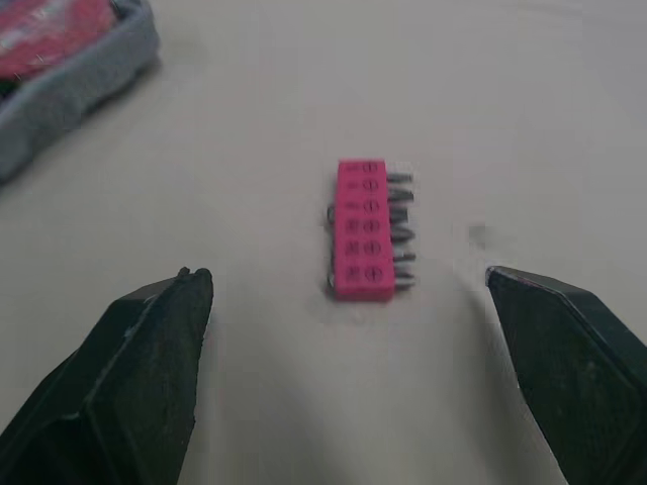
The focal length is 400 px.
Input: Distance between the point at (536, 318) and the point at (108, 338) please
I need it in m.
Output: about 0.076 m
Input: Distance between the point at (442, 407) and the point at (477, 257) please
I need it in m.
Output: about 0.050 m
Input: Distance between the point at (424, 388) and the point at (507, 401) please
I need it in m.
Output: about 0.021 m
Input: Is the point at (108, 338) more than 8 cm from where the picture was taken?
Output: no
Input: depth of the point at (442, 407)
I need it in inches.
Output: about 4.0 in
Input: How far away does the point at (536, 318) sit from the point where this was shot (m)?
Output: about 0.078 m
